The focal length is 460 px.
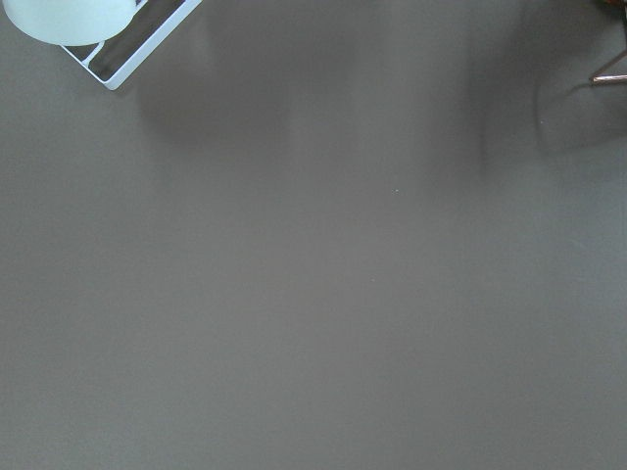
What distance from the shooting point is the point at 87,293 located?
0.350m

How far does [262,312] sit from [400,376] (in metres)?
0.117

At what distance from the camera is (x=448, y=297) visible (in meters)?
0.354

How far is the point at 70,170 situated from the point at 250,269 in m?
0.162

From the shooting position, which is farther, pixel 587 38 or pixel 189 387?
pixel 587 38

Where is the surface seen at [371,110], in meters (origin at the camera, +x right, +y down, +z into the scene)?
(0.046, -0.102, 0.364)

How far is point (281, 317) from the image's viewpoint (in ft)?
1.153

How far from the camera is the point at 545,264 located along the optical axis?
357 mm

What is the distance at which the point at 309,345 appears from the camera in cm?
35.0

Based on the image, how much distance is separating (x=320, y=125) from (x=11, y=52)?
0.255 m

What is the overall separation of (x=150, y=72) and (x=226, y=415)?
0.275m

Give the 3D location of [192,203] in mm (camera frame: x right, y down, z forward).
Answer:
(-95, -27, 357)

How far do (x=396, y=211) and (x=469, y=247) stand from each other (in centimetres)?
6.4

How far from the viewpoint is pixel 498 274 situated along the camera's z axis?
356 millimetres

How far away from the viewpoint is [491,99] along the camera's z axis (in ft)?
1.201

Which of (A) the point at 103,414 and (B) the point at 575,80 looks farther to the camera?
(B) the point at 575,80

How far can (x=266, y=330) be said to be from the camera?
351 millimetres

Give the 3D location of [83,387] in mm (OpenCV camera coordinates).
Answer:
(-175, 114, 345)

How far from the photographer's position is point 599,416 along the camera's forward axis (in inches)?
13.77

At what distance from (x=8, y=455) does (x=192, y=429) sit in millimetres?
140
